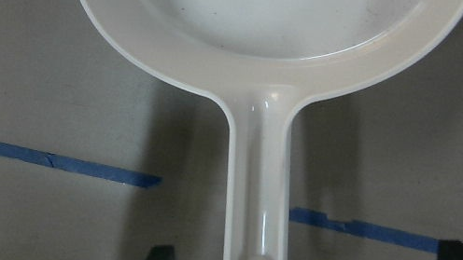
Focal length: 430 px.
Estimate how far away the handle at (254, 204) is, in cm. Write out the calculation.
True size ≈ 2.9 cm
Edges: (226, 204), (288, 205)
Size in the image = √((288 − 226)² + (205 − 204)²) = 62 px
Depth = focal length × true size / size in the image = 430 × 2.9 / 62 = 20.1 cm
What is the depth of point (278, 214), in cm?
20.8
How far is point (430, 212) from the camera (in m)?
0.270
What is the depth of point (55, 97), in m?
0.292
